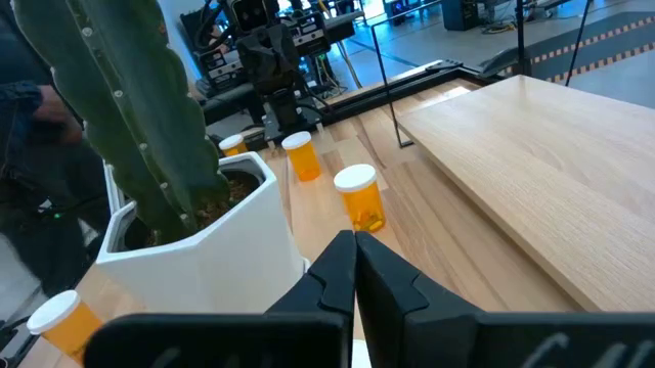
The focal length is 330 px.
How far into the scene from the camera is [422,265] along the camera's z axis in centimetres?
30.6

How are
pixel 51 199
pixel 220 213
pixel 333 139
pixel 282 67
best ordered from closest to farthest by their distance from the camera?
pixel 220 213
pixel 282 67
pixel 333 139
pixel 51 199

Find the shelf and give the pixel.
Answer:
(532, 153)

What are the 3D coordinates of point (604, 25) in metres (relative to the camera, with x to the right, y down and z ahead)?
(1.890, -1.087, 2.216)

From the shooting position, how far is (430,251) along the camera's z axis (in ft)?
1.041

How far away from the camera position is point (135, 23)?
0.177 meters

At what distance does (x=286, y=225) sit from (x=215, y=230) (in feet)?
0.235

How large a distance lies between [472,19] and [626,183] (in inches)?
166.86

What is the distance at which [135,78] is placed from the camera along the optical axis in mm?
183

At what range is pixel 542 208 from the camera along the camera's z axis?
0.257 meters

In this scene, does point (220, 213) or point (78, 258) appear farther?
point (78, 258)

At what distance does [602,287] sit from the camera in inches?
7.54

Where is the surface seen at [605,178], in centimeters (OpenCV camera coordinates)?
(22.4, -0.6, 26.2)

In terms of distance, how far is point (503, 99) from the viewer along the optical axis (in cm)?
43.4

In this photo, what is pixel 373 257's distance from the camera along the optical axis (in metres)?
0.084

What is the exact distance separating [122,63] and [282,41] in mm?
309

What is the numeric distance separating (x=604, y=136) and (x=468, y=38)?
3.612 m

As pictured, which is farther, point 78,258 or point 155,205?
point 78,258
